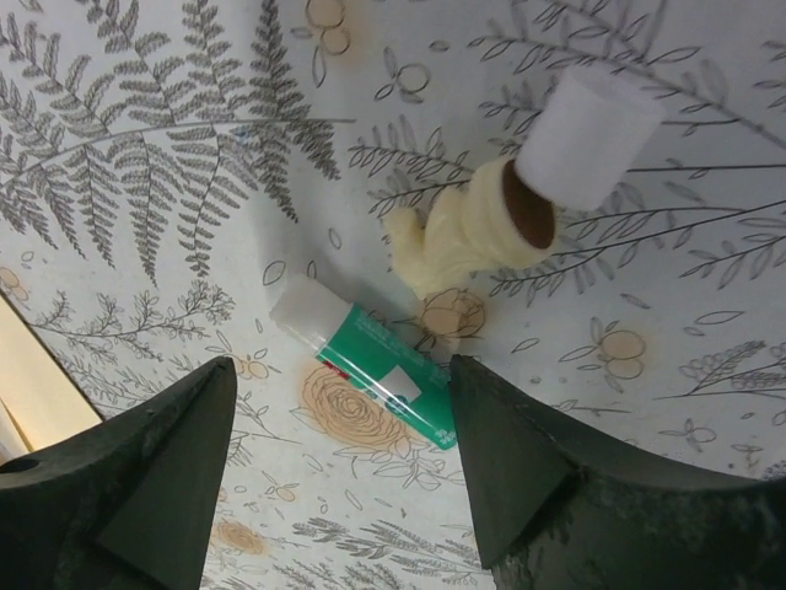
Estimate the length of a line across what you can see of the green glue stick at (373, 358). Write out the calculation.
Real span ≈ 1.9 cm
Edges: (353, 386), (393, 333)
Span in pixels = √((393 − 353)² + (386 − 333)²) = 66 px
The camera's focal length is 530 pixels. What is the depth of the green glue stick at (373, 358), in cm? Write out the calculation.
Depth = focal length × real span ÷ span in pixels = 530 × 1.9 ÷ 66 = 15.3 cm
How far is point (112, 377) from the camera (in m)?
0.234
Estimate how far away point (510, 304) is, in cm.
14.2
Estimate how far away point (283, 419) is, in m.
0.207
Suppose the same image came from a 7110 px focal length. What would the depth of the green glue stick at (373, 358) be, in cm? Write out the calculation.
Depth = focal length × real span ÷ span in pixels = 7110 × 1.9 ÷ 66 = 204.7 cm
